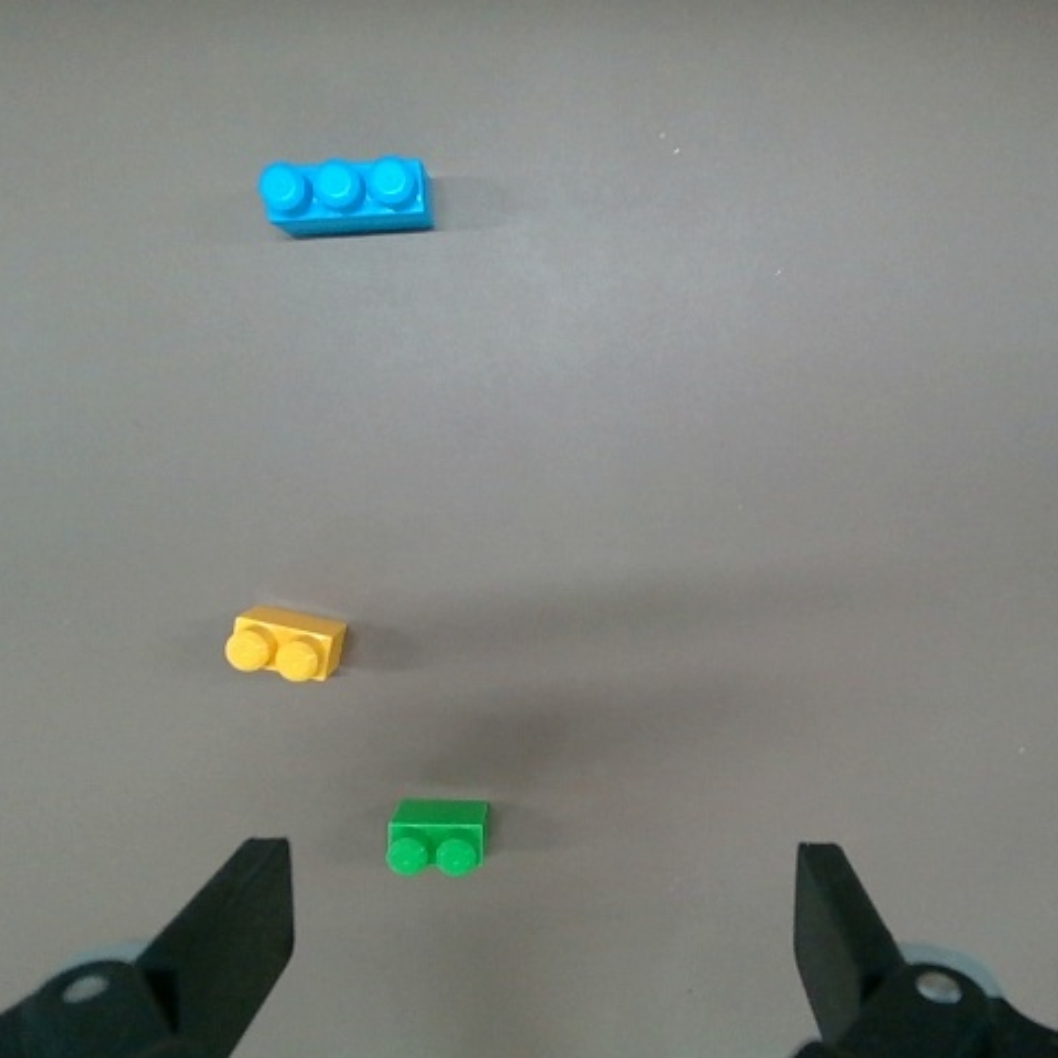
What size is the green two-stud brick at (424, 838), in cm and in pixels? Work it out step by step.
Actual size ≈ 6.4 cm
Endpoints: (389, 838), (486, 838)
Apparent size = 486 − 389 = 97 px
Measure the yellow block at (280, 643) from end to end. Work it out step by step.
Actual size ≈ 6.8 cm
Endpoints: (233, 633), (341, 656)
Apparent size = √((341 − 233)² + (656 − 633)²) = 110 px
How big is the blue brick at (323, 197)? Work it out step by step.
Actual size ≈ 9.7 cm
Endpoints: (263, 200), (428, 193)
Apparent size = √((428 − 263)² + (200 − 193)²) = 165 px
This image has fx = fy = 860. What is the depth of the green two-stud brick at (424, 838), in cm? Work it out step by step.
Depth = focal length × actual size ÷ apparent size = 860 × 6.4 ÷ 97 = 56.7 cm
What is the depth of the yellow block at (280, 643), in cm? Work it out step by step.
Depth = focal length × actual size ÷ apparent size = 860 × 6.8 ÷ 110 = 53.2 cm
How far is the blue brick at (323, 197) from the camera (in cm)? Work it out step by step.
Depth = focal length × actual size ÷ apparent size = 860 × 9.7 ÷ 165 = 50.6 cm
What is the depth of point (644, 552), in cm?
58.8
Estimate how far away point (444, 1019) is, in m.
0.63
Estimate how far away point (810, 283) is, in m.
0.57
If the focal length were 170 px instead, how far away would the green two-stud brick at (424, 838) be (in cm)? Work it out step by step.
Depth = focal length × actual size ÷ apparent size = 170 × 6.4 ÷ 97 = 11.2 cm
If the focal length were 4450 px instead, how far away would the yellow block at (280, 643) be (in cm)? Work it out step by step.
Depth = focal length × actual size ÷ apparent size = 4450 × 6.8 ÷ 110 = 275.1 cm
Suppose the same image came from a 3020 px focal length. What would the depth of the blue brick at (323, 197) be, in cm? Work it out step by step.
Depth = focal length × actual size ÷ apparent size = 3020 × 9.7 ÷ 165 = 177.5 cm
